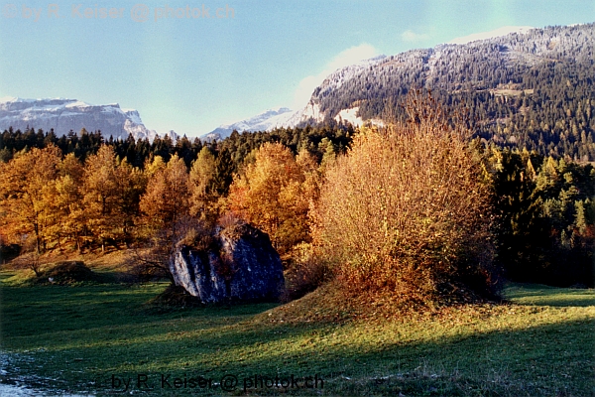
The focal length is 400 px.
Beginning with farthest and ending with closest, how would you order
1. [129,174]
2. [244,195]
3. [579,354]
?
[129,174]
[244,195]
[579,354]

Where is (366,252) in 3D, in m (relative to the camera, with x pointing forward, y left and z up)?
(16.59, -2.83, -2.22)

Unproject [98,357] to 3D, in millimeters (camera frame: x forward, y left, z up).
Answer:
(11344, 5589, -4474)

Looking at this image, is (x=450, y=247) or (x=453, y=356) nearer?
(x=453, y=356)

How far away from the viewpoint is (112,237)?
50344 mm

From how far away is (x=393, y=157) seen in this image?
17.0 m

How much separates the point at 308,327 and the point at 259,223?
1068 inches

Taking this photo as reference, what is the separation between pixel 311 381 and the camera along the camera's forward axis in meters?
7.94

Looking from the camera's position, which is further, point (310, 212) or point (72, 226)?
point (72, 226)

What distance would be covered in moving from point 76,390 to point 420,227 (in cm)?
1225

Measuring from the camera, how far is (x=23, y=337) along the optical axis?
1612 cm

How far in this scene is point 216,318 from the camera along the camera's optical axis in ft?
60.5

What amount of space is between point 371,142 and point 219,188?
3905cm

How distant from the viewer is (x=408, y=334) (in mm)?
12180

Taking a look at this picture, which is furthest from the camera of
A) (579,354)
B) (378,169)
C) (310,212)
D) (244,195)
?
(244,195)

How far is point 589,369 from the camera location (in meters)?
8.00

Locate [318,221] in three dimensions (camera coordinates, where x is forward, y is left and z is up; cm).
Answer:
(2567, -136, -148)

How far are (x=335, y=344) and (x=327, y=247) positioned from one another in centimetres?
773

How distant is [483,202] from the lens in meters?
20.0

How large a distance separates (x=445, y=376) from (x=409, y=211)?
879 centimetres

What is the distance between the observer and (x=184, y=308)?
22125 mm

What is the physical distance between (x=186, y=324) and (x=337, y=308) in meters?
6.50

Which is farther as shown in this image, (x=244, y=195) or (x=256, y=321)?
(x=244, y=195)
